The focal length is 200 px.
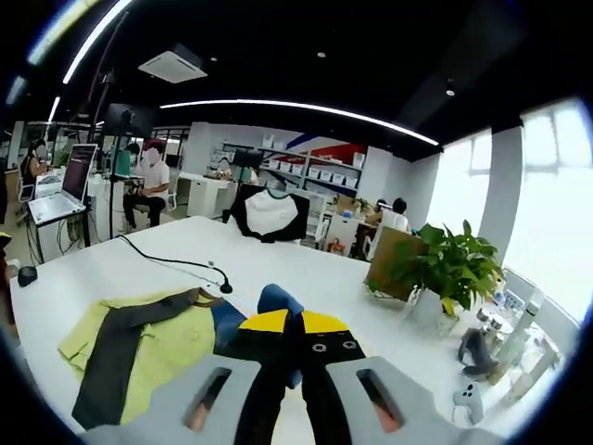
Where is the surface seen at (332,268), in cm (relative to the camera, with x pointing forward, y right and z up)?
(85.1, 16.9, -21.0)

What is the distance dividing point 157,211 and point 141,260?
1868 mm

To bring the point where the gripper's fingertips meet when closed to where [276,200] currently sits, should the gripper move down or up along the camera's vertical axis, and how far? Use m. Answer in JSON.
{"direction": "up", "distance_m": 0.182}

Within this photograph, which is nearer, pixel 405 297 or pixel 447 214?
pixel 405 297

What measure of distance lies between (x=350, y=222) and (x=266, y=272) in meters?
2.28

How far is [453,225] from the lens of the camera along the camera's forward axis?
2.41 metres

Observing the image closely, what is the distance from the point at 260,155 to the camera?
12.326 feet

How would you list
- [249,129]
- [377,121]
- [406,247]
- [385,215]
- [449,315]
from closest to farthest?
[449,315]
[406,247]
[385,215]
[377,121]
[249,129]

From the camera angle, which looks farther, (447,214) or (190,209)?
(190,209)

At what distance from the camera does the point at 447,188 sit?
2.78 m

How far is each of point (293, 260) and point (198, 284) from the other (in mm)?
451

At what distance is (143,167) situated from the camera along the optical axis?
1.84 m

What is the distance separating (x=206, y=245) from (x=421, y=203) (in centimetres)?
442.9

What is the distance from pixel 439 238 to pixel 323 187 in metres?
4.58

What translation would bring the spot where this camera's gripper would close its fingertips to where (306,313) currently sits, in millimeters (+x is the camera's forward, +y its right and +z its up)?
(-24, -5, 2)

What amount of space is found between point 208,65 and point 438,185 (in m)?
4.73

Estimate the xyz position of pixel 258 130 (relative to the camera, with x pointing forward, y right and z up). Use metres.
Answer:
(5.215, -1.072, 2.676)

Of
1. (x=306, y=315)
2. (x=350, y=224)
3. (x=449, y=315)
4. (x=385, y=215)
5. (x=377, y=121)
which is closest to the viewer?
(x=306, y=315)

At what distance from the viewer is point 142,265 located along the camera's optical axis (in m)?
0.47

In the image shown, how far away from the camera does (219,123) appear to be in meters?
5.24

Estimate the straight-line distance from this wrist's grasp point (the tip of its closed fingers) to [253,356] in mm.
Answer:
75

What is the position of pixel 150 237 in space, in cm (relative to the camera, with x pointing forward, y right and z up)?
(65.5, -60.4, -6.8)

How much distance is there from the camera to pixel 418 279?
0.50 meters

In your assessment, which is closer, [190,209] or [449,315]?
[449,315]

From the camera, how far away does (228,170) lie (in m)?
4.46

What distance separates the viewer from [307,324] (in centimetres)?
8.9

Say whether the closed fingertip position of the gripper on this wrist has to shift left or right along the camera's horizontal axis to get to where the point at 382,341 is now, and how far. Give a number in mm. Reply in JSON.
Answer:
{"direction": "right", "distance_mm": 223}
